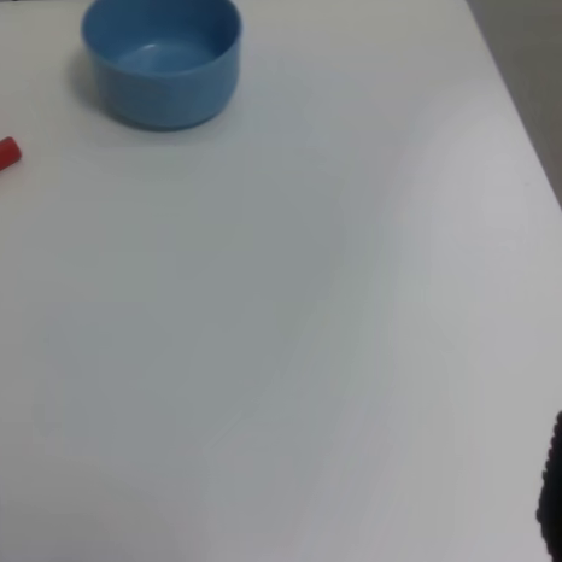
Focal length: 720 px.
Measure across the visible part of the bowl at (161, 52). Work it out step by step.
Actual span ≈ 10.0 cm
Edges: (92, 62), (239, 62)
Span in the image = 239 − 92 = 147 px
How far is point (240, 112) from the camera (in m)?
0.541
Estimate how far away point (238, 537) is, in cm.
36.0
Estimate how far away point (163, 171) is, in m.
0.504
